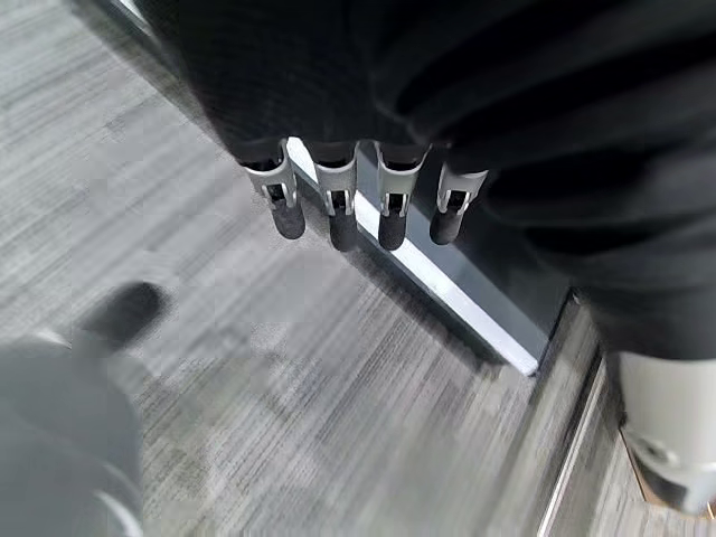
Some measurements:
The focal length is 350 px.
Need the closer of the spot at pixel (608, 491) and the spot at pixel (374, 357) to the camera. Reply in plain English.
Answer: Going with the spot at pixel (374, 357).
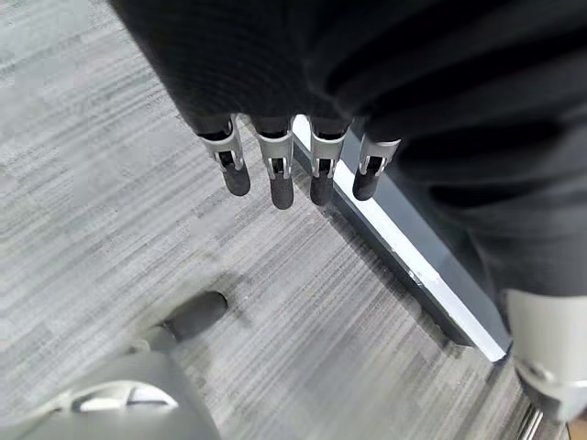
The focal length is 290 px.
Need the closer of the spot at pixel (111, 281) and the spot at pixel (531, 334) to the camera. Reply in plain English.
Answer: Going with the spot at pixel (531, 334).
